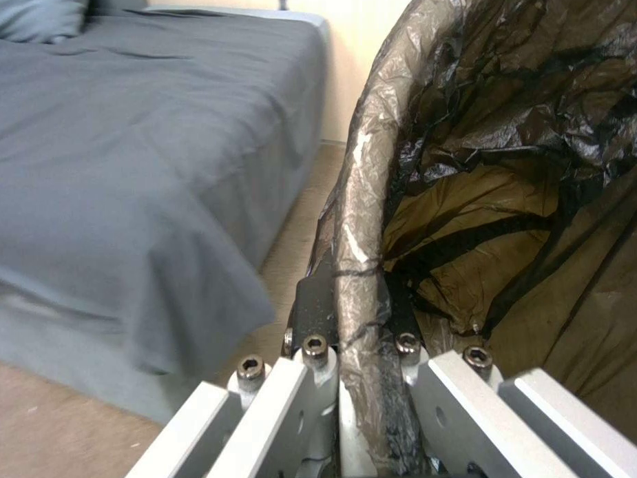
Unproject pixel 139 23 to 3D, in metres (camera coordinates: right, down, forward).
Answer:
(-0.418, -0.378, 0.777)

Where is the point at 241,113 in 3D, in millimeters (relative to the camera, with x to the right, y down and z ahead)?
(-109, -132, 473)

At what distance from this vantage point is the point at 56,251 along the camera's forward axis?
12.03 inches

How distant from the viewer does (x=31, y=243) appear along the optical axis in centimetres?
30.6

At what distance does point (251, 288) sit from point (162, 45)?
0.47m

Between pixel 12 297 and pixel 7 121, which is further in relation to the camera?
pixel 7 121

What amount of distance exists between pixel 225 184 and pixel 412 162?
299mm

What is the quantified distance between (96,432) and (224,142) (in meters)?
0.34

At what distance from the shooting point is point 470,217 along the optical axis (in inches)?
7.54

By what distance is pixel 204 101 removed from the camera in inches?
18.96

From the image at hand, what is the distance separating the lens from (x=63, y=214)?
1.031ft

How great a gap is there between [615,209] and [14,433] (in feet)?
2.15

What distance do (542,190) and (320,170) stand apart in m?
0.72

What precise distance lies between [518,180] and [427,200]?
0.05 metres

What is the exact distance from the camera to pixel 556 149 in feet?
0.55

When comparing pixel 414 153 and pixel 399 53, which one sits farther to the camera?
pixel 414 153

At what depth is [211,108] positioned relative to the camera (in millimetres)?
469

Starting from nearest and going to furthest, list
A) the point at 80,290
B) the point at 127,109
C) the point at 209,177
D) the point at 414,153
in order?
1. the point at 414,153
2. the point at 80,290
3. the point at 209,177
4. the point at 127,109

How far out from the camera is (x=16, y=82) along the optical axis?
526 mm

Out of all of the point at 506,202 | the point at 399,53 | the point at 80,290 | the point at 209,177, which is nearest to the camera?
the point at 399,53

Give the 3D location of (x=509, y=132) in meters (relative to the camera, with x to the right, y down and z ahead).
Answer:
(0.095, -0.040, 0.167)

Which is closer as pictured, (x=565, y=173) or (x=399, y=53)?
(x=399, y=53)

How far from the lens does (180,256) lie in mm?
335
